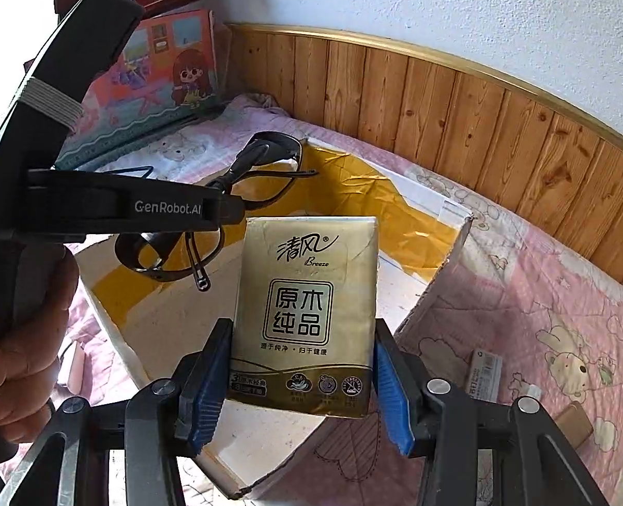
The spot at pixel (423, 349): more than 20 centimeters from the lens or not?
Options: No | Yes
Yes
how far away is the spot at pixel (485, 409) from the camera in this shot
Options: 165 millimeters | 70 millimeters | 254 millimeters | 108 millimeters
70 millimeters
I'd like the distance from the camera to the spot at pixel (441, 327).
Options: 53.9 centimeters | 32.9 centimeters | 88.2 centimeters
32.9 centimeters
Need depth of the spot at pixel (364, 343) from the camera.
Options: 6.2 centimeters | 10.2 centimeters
10.2 centimeters
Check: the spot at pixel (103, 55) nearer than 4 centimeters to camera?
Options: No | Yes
No
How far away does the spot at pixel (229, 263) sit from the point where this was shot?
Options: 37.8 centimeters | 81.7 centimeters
37.8 centimeters
